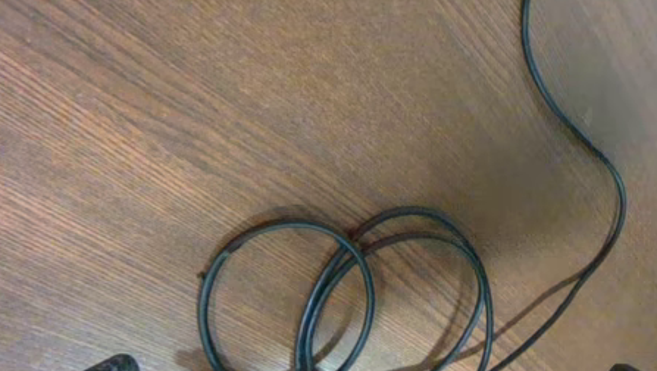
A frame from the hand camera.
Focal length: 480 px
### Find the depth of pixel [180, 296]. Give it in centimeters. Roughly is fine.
28

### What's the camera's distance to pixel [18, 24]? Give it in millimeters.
227

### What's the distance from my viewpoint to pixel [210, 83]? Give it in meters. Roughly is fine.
0.26

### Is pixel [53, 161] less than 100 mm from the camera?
No.

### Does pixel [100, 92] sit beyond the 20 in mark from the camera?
No.

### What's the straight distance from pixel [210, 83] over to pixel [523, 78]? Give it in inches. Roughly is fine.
9

